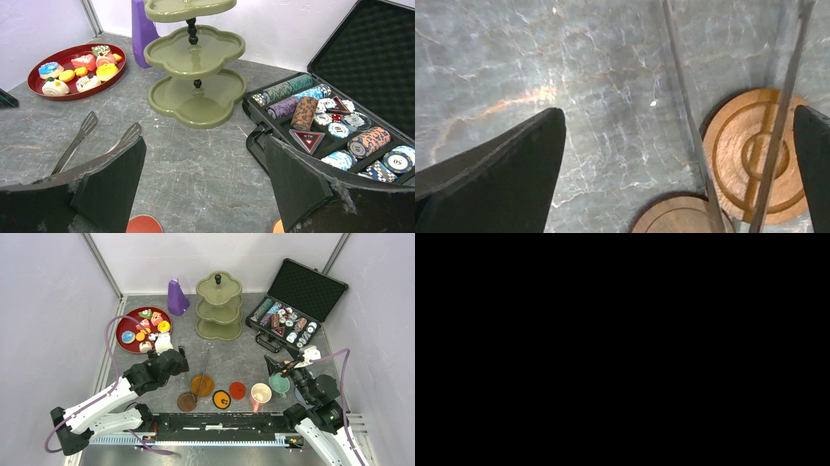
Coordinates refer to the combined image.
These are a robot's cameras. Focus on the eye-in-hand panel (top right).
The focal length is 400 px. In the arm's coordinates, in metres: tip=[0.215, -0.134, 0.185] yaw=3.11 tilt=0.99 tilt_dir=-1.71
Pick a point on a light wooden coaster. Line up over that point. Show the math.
Light wooden coaster: pixel (751, 148)
Where the gripper would land: (645, 110)
Gap right in the picture ≈ 0.084 m
Gap up in the picture ≈ -0.031 m
Picture right, in the arm's axes = (cos(yaw), sin(yaw)) = (cos(3.11), sin(3.11)) = (-1.000, 0.032)
Picture up, in the arm's axes = (-sin(yaw), cos(yaw)) = (-0.032, -1.000)
Move = gap right × picture right + gap up × picture up = 0.084 × (-1.000, 0.032) + (-0.031) × (-0.032, -1.000) = (-0.083, 0.034) m
New position = tip + move = (0.215, -0.134) + (-0.083, 0.034) = (0.132, -0.100) m
Length of the move = √((-0.083)² + 0.034²) = 0.090 m
Lined up to begin with (within 0.02 m)? 0.090 ≥ 0.02, so no
